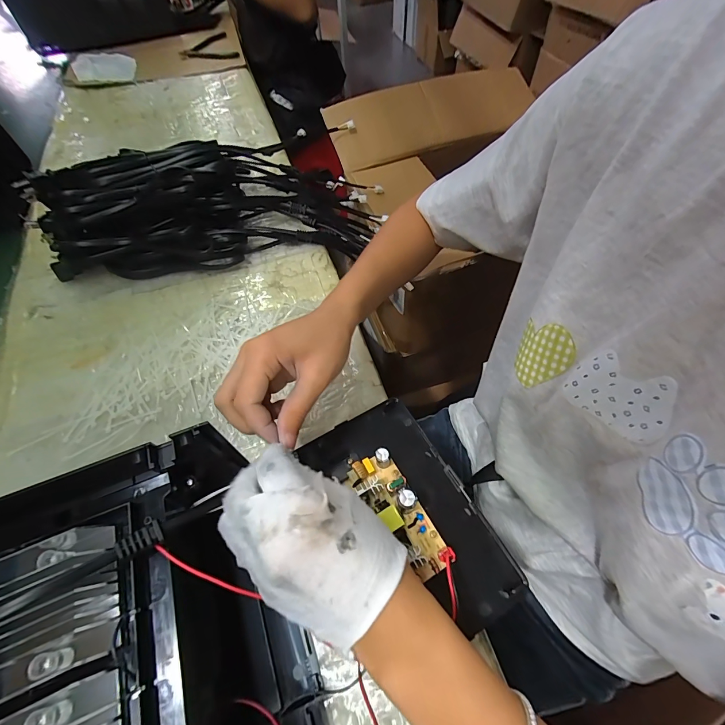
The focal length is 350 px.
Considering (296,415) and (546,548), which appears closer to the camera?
(296,415)

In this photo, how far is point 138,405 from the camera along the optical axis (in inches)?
14.35

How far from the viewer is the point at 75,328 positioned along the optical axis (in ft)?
1.383

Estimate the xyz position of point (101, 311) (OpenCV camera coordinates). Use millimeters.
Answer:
(-330, -65, 438)

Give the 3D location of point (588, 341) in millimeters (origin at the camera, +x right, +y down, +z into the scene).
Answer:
(151, -14, 232)

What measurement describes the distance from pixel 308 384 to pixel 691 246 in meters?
0.233

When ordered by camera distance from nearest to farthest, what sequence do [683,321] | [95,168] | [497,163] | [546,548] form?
[683,321] → [497,163] → [546,548] → [95,168]

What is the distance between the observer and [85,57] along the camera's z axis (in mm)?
792

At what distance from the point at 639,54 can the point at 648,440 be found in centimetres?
22.2

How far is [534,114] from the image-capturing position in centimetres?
26.7

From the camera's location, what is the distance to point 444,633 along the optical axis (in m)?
0.186

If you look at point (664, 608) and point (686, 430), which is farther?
point (664, 608)

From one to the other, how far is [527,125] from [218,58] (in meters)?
0.959

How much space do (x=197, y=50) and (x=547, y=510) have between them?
120.6cm

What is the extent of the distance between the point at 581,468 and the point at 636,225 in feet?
0.594

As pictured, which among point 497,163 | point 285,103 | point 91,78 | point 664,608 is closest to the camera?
point 664,608

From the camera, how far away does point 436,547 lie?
0.270m

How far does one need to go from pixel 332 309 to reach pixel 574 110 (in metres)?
0.212

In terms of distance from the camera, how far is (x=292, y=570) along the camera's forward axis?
17.1cm

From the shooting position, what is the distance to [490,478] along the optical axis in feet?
1.296

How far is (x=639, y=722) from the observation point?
19.70 inches

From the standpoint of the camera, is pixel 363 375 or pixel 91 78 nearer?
pixel 363 375

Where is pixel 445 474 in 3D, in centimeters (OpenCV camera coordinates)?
(7.4, 9.9, 30.8)
